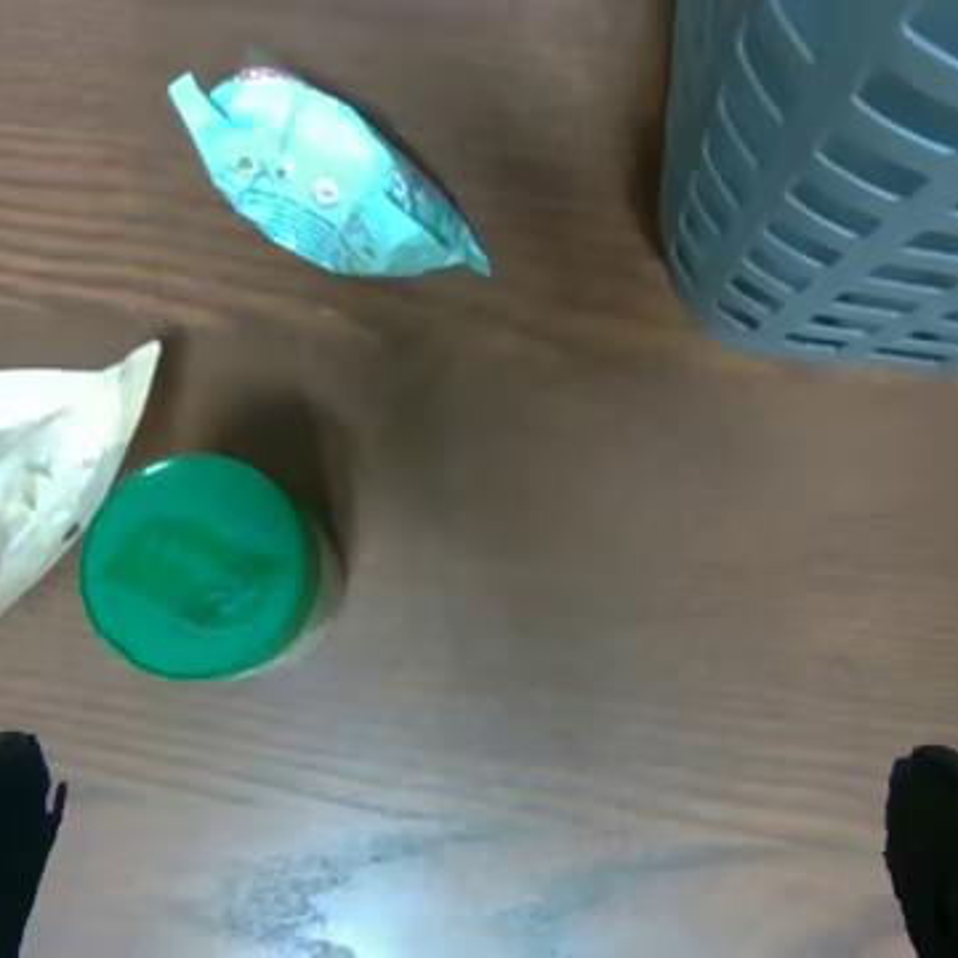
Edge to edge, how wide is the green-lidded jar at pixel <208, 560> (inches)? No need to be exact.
Close to 3 in.

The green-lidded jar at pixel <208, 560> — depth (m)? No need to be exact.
0.25 m or so.

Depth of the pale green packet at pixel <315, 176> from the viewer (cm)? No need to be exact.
Estimated at 32 cm.

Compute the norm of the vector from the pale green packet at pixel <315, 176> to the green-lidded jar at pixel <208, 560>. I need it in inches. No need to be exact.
Straight line: 6 in.

